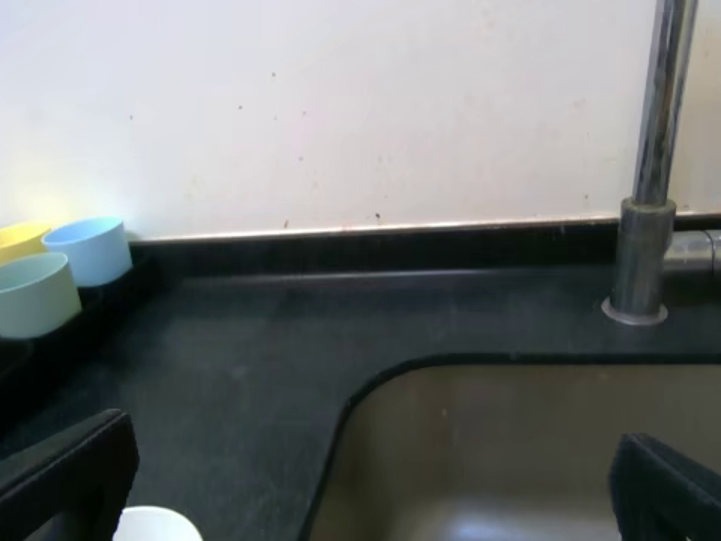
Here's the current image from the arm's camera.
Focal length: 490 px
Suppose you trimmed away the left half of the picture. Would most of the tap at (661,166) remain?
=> yes
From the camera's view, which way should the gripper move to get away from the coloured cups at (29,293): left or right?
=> right
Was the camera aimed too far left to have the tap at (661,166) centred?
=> yes
